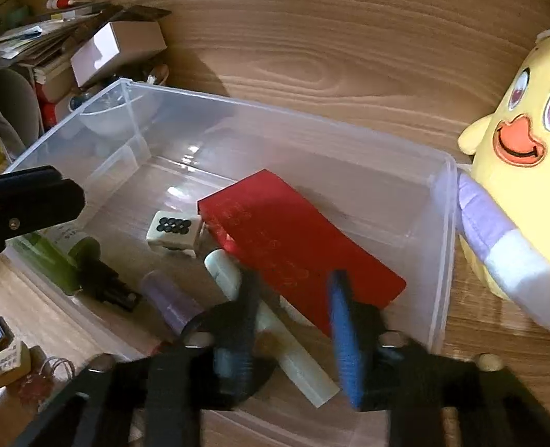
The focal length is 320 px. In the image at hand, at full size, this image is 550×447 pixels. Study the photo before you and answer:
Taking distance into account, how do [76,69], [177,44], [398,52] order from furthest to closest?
[177,44]
[76,69]
[398,52]

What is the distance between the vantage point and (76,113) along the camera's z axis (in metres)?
0.195

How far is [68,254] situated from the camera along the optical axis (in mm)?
159

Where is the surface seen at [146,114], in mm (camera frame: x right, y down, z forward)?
(-107, -88, 240)

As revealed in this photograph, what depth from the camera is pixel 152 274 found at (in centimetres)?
17.8

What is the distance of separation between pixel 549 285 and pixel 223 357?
0.134 m

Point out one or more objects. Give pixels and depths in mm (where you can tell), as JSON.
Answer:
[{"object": "green bottle", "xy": [54, 255], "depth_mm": 155}, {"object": "clear plastic bin", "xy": [442, 229]}, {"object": "red packet", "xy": [297, 249], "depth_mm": 174}, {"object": "purple tube", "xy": [173, 302], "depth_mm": 163}, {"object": "white mahjong tile", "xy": [173, 229], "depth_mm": 199}, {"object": "pale stick", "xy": [292, 348], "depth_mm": 152}]

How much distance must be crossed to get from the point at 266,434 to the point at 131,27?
0.329m

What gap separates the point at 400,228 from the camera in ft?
0.705

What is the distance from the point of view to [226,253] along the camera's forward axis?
189 millimetres

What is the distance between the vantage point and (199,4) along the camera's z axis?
0.785ft

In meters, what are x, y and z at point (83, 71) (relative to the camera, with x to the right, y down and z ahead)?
(-0.187, -0.141, 0.243)

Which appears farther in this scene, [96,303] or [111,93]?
[111,93]

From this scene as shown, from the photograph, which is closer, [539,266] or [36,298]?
[539,266]

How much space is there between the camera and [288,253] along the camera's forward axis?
0.565 ft

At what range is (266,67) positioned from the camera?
0.269 m

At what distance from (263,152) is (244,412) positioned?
165 millimetres

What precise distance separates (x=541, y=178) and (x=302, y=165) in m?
0.149
